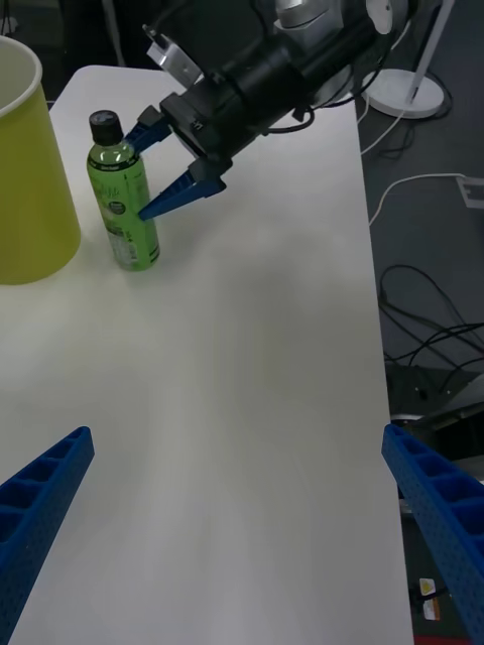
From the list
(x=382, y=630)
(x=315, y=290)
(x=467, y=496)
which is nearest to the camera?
(x=467, y=496)

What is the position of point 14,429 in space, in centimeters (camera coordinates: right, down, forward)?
(-24.2, 11.3, 42.2)

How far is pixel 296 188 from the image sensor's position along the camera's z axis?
63.0 centimetres

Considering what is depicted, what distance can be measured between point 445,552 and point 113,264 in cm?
51.5

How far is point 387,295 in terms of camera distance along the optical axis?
60.46 inches

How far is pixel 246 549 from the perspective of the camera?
36.4 cm

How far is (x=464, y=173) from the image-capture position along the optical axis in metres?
1.943

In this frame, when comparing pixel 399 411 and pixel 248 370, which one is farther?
pixel 399 411

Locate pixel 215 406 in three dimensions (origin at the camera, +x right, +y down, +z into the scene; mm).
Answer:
(-28, 90, 436)

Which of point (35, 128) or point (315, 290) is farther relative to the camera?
point (315, 290)

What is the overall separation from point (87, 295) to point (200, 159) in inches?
9.71

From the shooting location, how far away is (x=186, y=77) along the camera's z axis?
1.186 ft

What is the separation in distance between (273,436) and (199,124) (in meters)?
0.311

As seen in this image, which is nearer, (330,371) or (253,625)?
(253,625)

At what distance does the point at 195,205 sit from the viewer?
0.602 m

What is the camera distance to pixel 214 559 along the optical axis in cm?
36.0

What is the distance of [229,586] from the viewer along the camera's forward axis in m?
0.350

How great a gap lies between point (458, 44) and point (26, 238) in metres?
3.235

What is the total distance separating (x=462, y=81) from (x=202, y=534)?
2.960m

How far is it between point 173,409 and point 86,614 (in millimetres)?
194

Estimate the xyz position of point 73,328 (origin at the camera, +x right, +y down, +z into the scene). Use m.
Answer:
(-0.208, 0.004, 0.490)

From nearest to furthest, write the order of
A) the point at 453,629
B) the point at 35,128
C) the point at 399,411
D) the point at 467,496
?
the point at 467,496 → the point at 35,128 → the point at 453,629 → the point at 399,411

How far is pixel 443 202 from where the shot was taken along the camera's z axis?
1.823m
